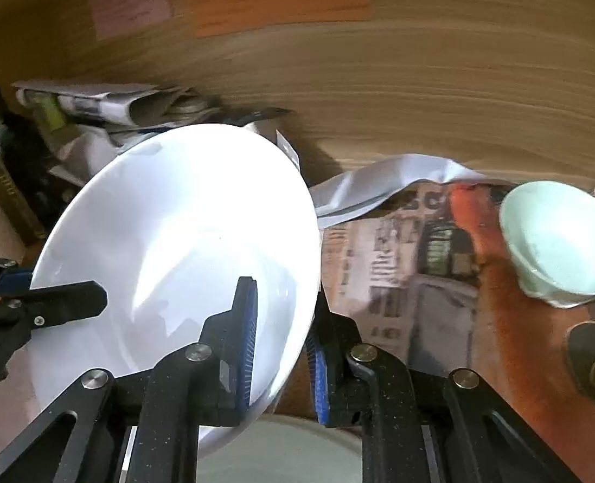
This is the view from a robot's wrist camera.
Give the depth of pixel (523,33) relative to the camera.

8.8 inches

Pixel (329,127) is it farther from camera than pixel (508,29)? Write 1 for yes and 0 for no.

1

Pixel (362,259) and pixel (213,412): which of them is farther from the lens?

pixel (362,259)

